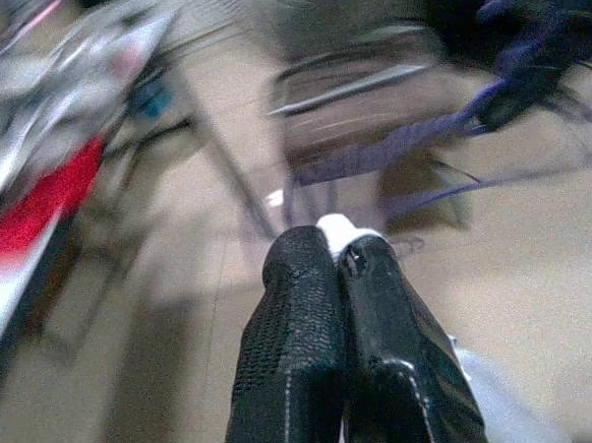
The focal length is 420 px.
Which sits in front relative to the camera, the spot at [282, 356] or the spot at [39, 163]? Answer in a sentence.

The spot at [282, 356] is closest.

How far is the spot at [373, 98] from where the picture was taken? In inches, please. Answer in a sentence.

The spot at [373, 98] sits about 34.7in away.

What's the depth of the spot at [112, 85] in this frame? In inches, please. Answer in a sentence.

It's 22.4in away.

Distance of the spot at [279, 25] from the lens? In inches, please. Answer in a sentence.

It's 35.7in away.

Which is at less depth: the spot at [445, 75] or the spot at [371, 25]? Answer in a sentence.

I'd say the spot at [445, 75].

